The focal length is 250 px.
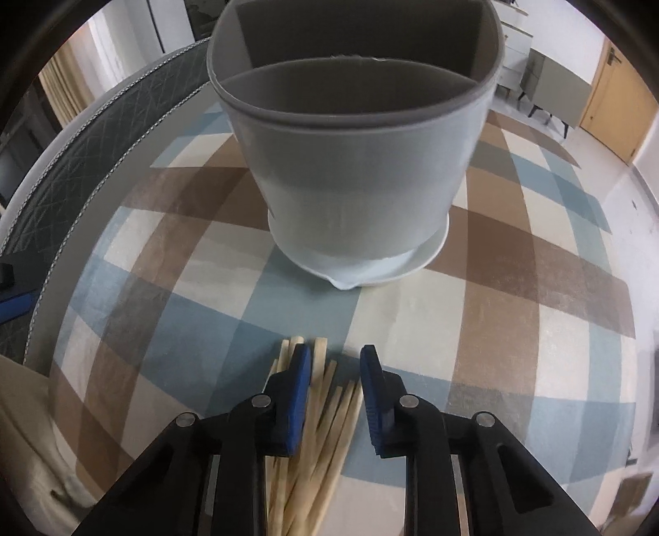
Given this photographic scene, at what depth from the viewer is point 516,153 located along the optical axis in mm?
207

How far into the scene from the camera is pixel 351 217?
8.9 centimetres

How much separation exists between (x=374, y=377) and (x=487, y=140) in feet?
0.932

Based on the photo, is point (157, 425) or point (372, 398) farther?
point (157, 425)

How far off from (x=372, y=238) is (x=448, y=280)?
0.237ft

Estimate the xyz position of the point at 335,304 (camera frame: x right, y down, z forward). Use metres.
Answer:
(-0.001, 0.010, 0.143)

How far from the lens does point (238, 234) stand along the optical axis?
0.169m

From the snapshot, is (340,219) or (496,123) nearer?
(340,219)

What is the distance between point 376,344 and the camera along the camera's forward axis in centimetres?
13.2

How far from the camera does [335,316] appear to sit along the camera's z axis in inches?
5.51

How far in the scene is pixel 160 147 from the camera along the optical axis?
0.557 metres

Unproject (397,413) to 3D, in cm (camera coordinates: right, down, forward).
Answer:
(2.0, 4.2, 7.5)

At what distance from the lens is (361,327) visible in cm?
13.7

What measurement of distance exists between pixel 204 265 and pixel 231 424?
0.410 ft

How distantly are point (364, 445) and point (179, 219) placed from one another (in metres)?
0.213

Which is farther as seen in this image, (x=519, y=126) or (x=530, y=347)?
(x=519, y=126)

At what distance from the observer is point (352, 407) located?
0.385 ft

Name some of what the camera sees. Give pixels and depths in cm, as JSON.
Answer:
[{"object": "checked cloth", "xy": [515, 313], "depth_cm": 13.4}, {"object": "white utensil holder", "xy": [354, 165], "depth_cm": 6.6}]
